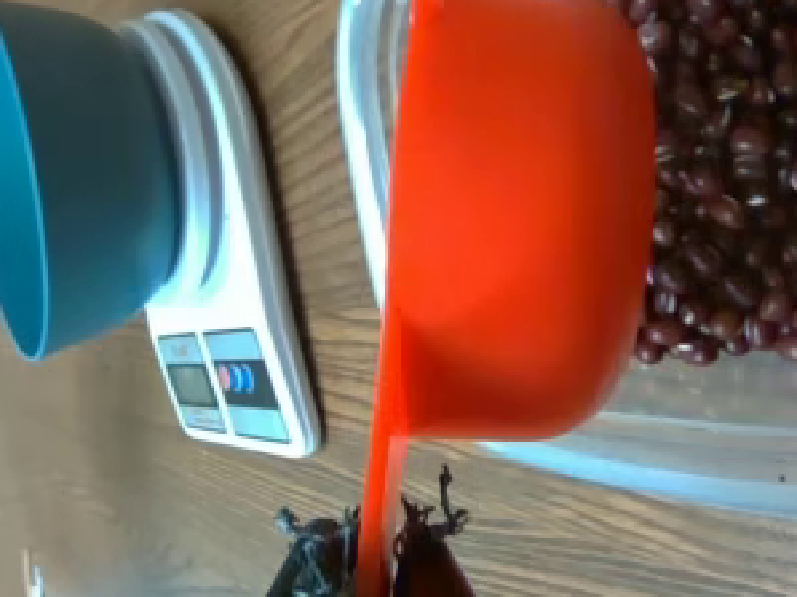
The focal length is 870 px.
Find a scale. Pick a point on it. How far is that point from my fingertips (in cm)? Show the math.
Where the fingertips would meet: at (392, 569), depth ~ 9.5 cm
Scale: at (220, 311), depth ~ 40.8 cm
Ahead = object depth - fingertip depth = 40.8 - 9.5 = 31.3 cm
Right of the fingertips ~ -8.1 cm
Down from the fingertips ~ -0.6 cm
Total distance = sqrt(ahead**2 + right**2 + down**2) = sqrt(31.3**2 + (-8.1)**2 + (-0.6)**2) = 32.3 cm
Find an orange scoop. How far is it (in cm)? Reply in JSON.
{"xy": [522, 116], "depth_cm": 8.9}
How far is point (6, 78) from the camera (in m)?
0.44
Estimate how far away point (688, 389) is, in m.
0.17
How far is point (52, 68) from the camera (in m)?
0.34
